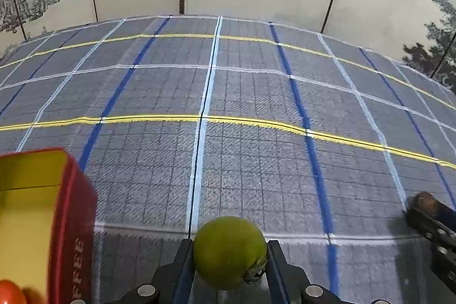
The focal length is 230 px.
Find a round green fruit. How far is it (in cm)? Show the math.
Pixel: (228, 244)
Edges: (218, 218), (240, 284)
Size in the image = √((240 − 218)² + (284 − 218)²) = 70 px
Real size ≈ 3.3 cm
Depth = focal length × real size / size in the image = 230 × 3.3 / 70 = 10.8 cm
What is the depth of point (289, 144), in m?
0.209
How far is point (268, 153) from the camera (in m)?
0.200
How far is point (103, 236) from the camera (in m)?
0.148
